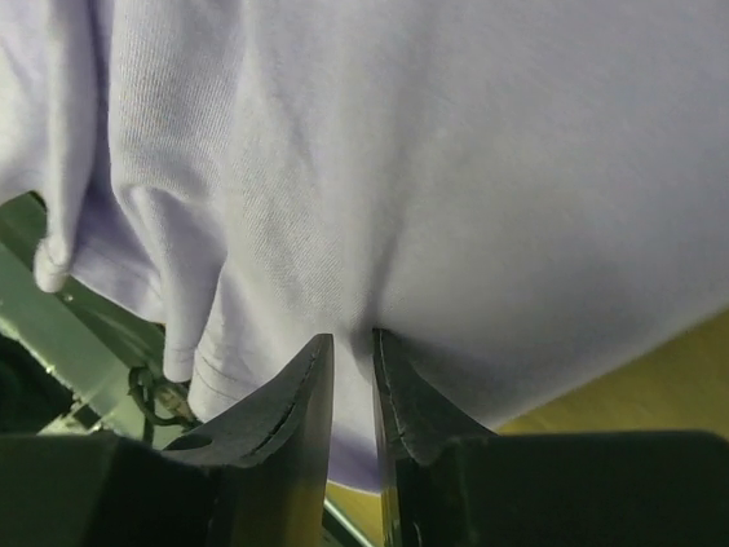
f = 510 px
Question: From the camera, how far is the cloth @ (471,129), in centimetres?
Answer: 11.1

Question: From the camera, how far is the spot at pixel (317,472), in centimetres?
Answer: 10.2

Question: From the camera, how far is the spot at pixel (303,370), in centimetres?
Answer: 11.0

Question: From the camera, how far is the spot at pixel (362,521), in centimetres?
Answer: 29.4

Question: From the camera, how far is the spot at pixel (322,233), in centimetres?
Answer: 14.9

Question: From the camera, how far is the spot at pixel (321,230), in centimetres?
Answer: 14.8

